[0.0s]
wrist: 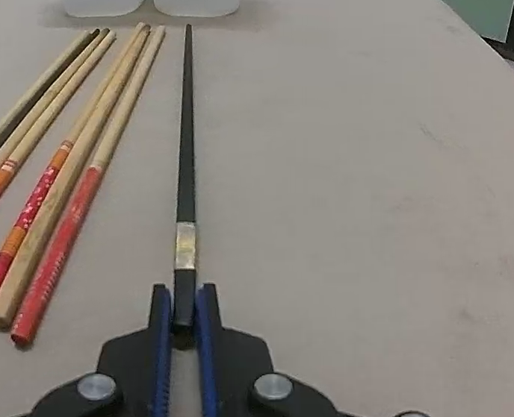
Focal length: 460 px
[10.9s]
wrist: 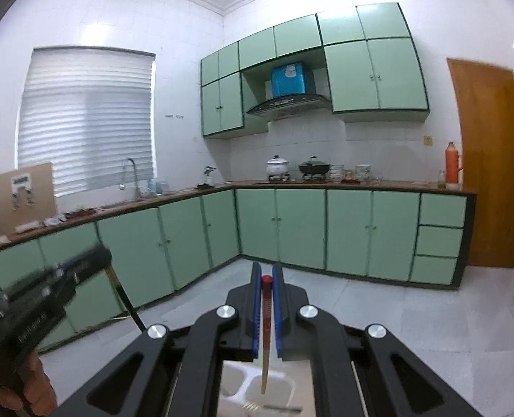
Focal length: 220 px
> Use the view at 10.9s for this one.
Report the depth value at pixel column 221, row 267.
about 211.8 cm
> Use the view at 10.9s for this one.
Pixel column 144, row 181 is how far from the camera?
about 191.6 cm
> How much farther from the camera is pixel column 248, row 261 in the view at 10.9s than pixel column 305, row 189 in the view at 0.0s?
203.5 cm
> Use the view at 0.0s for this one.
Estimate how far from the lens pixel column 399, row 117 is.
about 22.0 cm
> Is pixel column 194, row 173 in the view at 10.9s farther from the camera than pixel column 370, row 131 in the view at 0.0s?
yes
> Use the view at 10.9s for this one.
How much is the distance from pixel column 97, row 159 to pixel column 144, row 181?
about 52.3 cm
